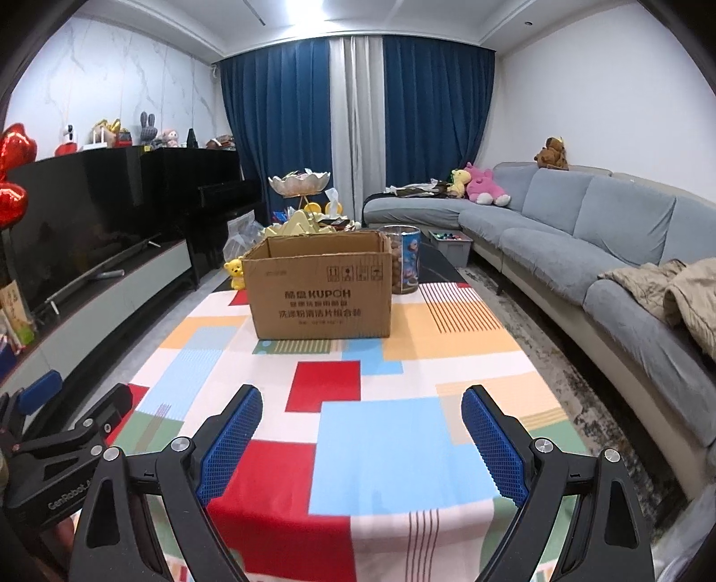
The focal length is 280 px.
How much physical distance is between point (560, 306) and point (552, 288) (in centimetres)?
8.2

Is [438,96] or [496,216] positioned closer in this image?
[496,216]

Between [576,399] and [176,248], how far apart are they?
2250 millimetres

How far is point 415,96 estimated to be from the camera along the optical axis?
219.7cm

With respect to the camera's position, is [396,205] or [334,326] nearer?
[334,326]

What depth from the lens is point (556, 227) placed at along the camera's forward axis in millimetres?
1471

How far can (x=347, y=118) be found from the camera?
231.5 cm

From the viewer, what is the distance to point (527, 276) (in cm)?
113.1

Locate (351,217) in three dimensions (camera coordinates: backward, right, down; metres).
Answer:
(-2.776, -0.104, -0.948)

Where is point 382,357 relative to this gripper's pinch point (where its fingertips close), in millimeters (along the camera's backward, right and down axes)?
(-291, 30, 40)

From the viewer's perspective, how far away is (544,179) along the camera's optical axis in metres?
1.630

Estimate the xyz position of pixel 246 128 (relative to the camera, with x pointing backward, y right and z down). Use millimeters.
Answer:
(-2294, -1231, -1916)

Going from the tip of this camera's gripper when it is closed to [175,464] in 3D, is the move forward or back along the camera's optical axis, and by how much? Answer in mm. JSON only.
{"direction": "back", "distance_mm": 73}

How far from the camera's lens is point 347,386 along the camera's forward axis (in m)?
0.365

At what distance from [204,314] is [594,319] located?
1.151m

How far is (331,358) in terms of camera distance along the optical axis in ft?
1.384

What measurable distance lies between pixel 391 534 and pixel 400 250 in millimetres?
507

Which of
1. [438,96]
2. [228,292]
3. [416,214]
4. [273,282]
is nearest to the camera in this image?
[273,282]

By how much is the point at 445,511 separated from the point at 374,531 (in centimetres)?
6.8

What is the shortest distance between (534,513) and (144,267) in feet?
5.698

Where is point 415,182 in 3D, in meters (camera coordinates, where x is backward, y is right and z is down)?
(-2.666, 0.570, -1.323)

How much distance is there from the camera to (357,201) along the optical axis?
2720 millimetres

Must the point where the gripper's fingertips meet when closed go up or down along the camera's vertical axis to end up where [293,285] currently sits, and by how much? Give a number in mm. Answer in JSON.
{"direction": "up", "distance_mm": 71}

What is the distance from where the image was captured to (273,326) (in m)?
0.450

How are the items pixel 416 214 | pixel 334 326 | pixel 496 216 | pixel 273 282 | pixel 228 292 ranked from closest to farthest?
pixel 273 282 < pixel 334 326 < pixel 228 292 < pixel 496 216 < pixel 416 214

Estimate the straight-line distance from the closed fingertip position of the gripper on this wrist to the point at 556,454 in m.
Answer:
0.091

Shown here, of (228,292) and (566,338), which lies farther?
(566,338)
